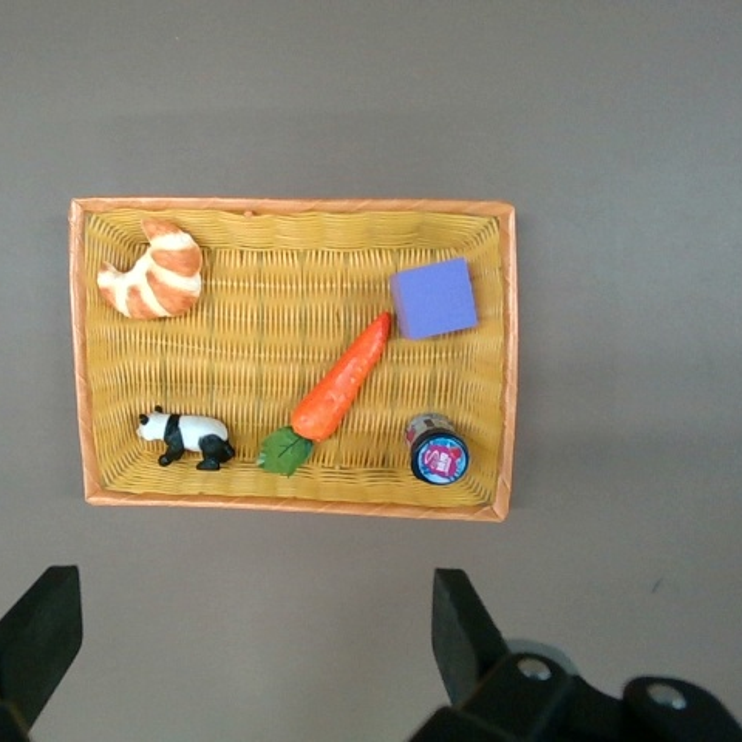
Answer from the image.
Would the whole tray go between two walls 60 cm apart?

Yes.

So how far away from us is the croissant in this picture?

55.3 cm.

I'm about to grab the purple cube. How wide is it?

6.6 cm.

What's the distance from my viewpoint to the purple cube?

51.9 cm.

